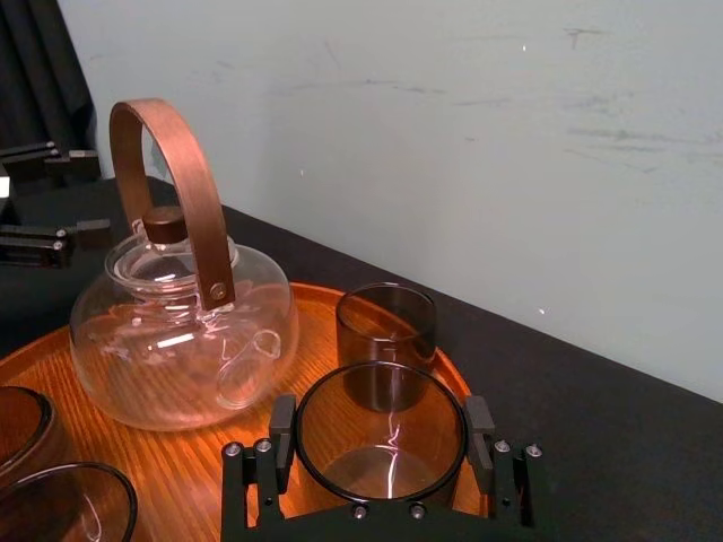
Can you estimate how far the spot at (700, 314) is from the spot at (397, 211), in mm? Straight line: 264 mm.
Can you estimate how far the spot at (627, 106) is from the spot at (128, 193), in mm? Straight line: 341 mm.
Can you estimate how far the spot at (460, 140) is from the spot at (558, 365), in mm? Straight line: 199 mm.
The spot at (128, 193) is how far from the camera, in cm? 30.8 cm or so.
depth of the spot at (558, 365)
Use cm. Around 34.1 cm.
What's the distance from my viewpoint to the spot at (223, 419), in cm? It's 27.0 cm away.
